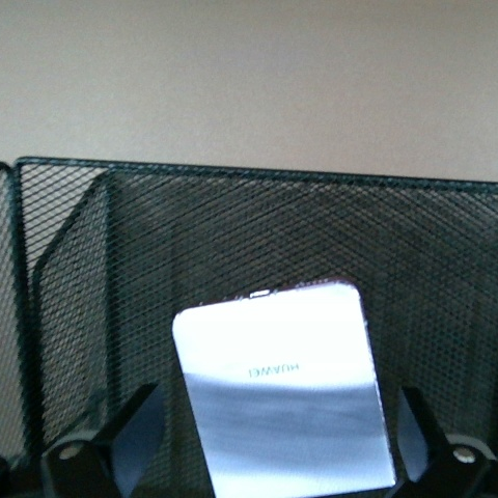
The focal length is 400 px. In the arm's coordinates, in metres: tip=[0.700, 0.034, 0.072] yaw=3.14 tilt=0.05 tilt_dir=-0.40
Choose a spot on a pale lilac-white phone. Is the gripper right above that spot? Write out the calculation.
Pale lilac-white phone: at (271, 354)
Where the gripper would land: (284, 396)
Gap right in the image ≈ -0.004 m
Gap up in the image ≈ 0.022 m
Image right, in the arm's axes = (cos(yaw), sin(yaw)) = (cos(3.14), sin(3.14)) = (-1.000, 0.002)
Image up, in the arm's axes = (-sin(yaw), cos(yaw)) = (-0.002, -1.000)
Move = gap right × image right + gap up × image up = -0.004 × (-1.000, 0.002) + 0.022 × (-0.002, -1.000) = (0.004, -0.022) m
Goal = tip + move = (0.700, 0.034) + (0.004, -0.022) = (0.704, 0.012) m
Distance to move = √(0.004² + (-0.022)²) = 0.022 m
Lined up (within 0.02 m)? 0.022 ≥ 0.02, so no
